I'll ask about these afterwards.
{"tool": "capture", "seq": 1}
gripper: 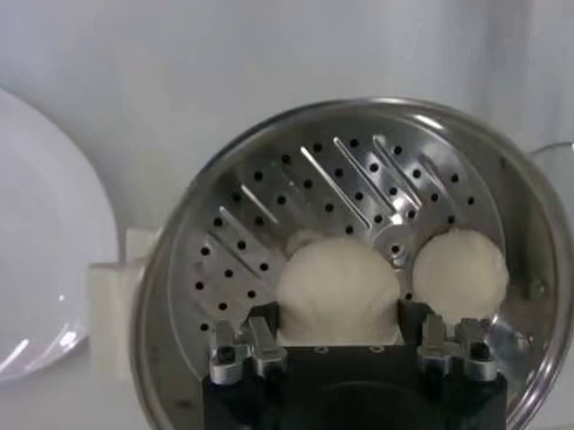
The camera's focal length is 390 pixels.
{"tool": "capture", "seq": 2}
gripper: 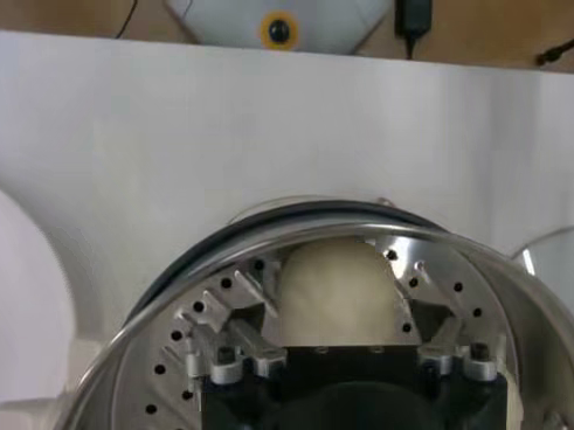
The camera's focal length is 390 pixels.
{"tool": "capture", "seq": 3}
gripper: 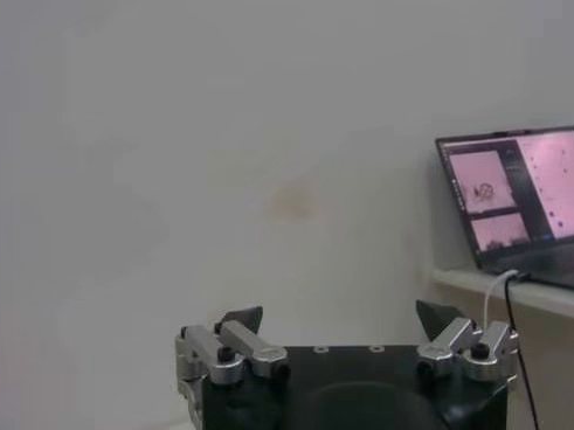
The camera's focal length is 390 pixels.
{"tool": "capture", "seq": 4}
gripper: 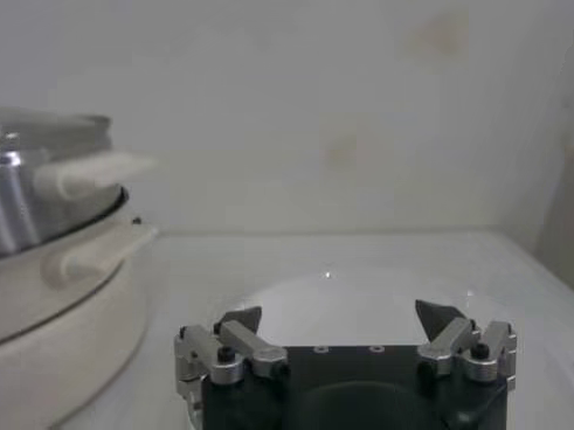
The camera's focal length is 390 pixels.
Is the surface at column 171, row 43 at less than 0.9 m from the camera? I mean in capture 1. Yes.
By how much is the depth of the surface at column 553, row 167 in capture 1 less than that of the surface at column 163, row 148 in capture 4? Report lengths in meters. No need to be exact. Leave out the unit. 0.18
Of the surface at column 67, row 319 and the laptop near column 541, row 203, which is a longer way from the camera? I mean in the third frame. laptop near column 541, row 203
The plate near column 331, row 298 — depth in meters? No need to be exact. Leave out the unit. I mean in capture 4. 0.45
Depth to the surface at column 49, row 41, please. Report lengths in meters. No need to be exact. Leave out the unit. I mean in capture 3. 0.60
